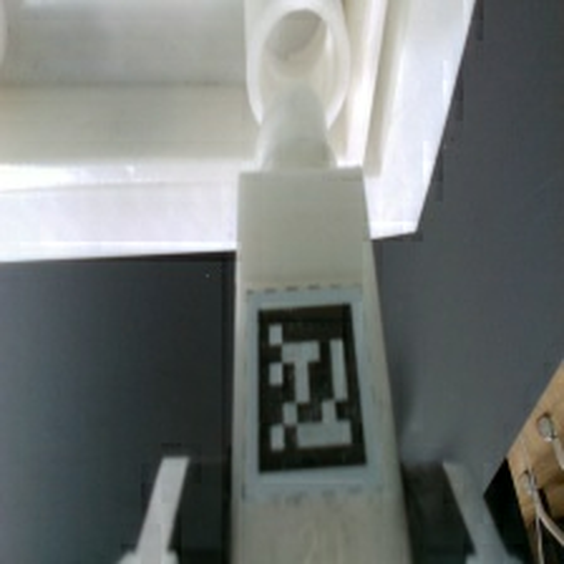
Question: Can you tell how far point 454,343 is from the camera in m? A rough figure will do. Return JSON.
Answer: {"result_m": 0.26}

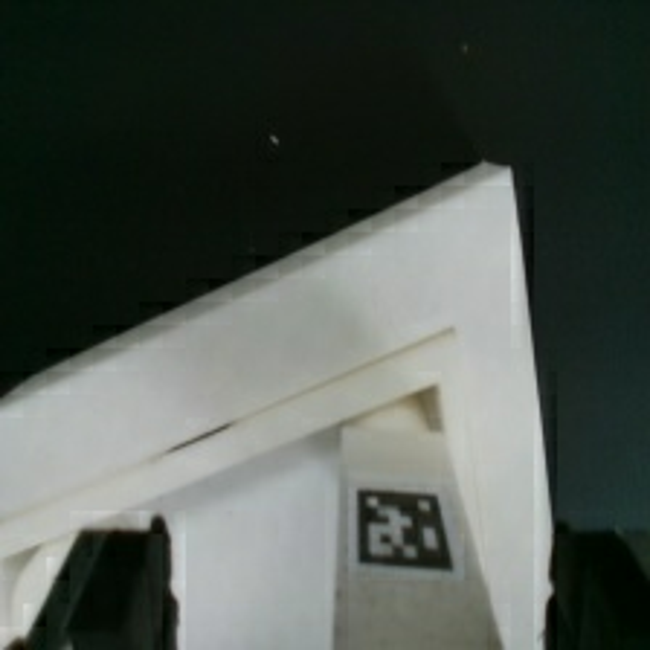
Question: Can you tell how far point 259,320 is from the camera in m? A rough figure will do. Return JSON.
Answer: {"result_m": 0.13}

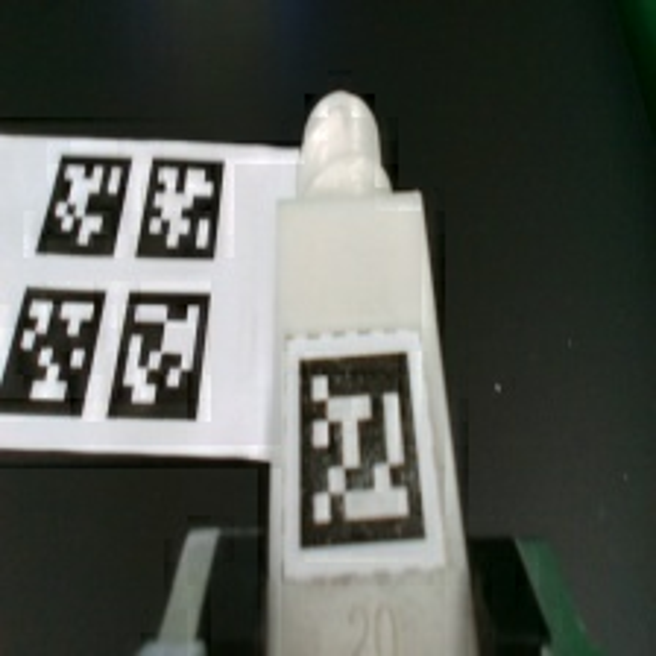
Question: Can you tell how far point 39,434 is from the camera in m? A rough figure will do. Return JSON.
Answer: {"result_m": 0.24}

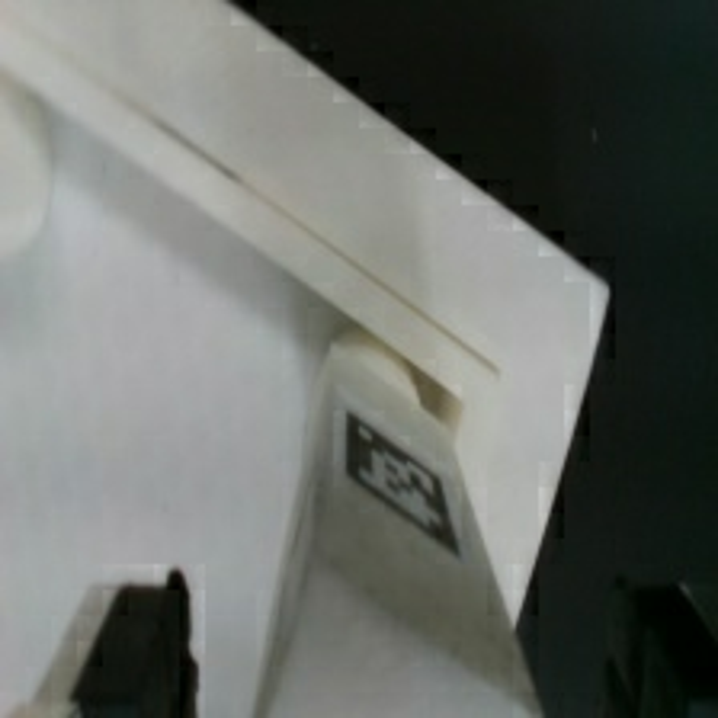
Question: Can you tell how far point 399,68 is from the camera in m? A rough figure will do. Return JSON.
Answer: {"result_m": 0.14}

